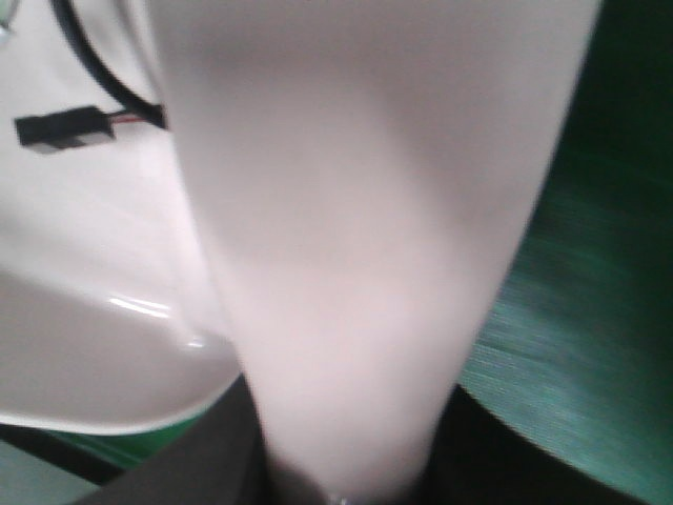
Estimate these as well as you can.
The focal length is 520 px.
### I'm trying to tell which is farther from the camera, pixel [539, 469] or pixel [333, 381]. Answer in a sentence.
Pixel [333, 381] is the more distant one.

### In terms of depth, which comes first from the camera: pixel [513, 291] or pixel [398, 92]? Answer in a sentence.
That's pixel [398, 92].

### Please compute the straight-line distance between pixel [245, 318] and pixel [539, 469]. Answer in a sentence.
I get 4.2 centimeters.

